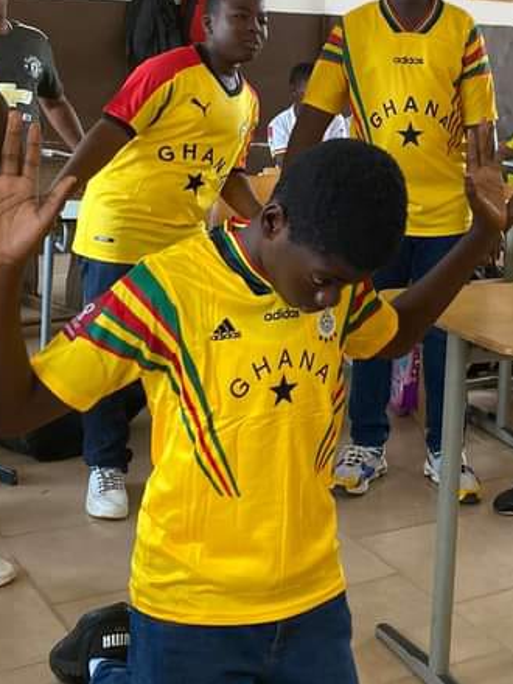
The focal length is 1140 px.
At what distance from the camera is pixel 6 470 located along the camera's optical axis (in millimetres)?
3499

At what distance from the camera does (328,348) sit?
178 cm

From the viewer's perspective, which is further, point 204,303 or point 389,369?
point 389,369

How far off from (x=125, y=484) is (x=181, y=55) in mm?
1239

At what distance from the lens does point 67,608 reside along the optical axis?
2.72 metres

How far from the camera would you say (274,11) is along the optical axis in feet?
23.0

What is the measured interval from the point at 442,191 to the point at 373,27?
1.68 feet

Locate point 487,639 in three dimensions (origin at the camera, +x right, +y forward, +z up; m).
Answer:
(0.52, 2.61, -0.66)

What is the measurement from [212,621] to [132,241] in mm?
1448

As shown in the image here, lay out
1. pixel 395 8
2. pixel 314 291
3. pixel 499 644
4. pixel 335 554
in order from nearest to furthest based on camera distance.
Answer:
pixel 314 291, pixel 335 554, pixel 499 644, pixel 395 8

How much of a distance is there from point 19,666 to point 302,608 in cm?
90

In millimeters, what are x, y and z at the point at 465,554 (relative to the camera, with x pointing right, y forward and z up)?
(552, 3042, -556)

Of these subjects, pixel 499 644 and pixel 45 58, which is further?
pixel 45 58

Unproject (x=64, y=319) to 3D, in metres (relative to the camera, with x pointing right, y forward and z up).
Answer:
(-0.80, 4.92, 0.10)

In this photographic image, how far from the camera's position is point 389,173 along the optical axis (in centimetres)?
155

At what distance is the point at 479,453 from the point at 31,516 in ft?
4.94

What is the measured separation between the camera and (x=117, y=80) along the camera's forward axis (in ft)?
21.8

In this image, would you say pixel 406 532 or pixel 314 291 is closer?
pixel 314 291

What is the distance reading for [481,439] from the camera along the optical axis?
158 inches

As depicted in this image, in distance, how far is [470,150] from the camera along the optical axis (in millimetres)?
1959

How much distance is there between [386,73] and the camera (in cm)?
317

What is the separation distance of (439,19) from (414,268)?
72 cm

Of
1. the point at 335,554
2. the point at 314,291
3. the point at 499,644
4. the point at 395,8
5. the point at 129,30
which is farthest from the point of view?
the point at 129,30
